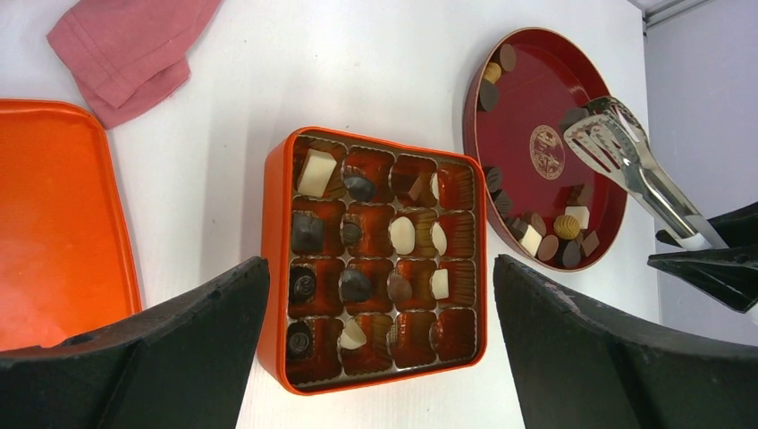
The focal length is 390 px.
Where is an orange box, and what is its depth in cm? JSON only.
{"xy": [425, 332], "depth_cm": 32.3}
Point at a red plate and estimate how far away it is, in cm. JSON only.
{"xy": [553, 80], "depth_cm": 51.3}
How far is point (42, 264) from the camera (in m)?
0.228
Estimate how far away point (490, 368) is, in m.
0.410
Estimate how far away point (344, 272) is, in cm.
30.3
